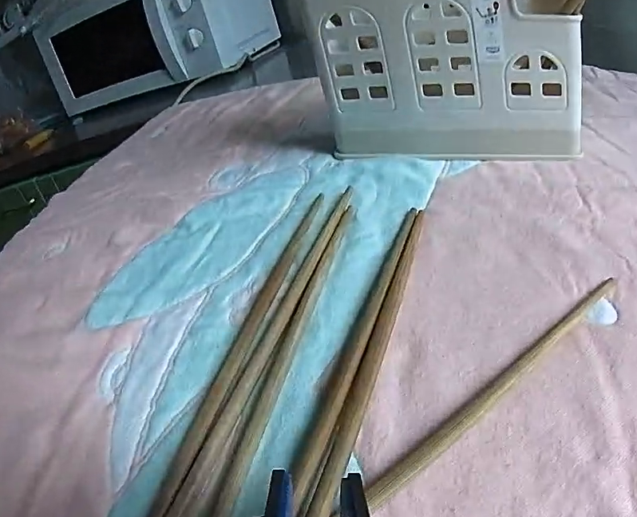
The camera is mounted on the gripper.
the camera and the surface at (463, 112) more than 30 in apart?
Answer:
nope
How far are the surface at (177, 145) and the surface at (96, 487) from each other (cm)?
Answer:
~41.8 cm
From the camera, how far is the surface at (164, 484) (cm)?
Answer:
~17.6 cm
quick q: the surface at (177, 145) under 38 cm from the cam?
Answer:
nope
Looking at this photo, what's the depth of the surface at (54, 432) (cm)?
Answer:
~21.3 cm
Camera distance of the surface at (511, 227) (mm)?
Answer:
~267 mm
